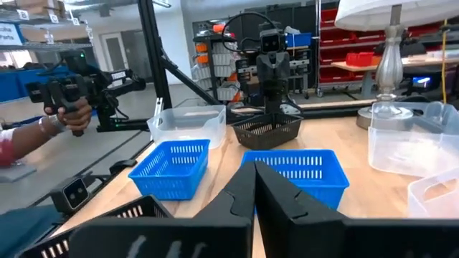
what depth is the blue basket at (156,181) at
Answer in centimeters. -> 37.1 cm.
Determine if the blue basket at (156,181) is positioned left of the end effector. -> Yes.
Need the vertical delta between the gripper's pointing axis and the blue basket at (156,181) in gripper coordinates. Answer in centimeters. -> Down 15.2 cm.
